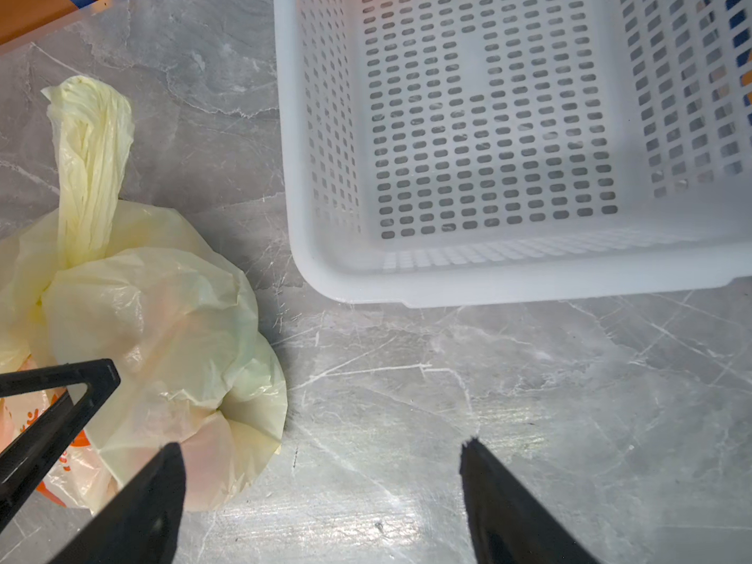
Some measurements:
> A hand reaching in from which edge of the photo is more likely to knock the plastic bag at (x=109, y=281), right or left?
Left.
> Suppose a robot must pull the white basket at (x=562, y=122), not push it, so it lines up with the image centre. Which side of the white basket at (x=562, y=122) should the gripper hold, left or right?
Left.
